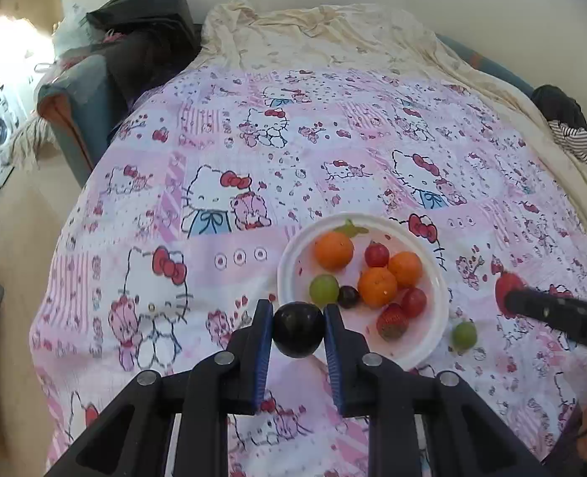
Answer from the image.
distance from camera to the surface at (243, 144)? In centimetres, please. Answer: 39.6 cm
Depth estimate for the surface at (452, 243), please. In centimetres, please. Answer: 31.1 cm
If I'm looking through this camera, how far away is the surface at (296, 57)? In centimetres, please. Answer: 77.2 cm
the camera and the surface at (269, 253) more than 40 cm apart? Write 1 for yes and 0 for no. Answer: 0
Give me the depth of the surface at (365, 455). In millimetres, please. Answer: 160 mm
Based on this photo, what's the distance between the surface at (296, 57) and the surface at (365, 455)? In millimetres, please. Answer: 1049 mm
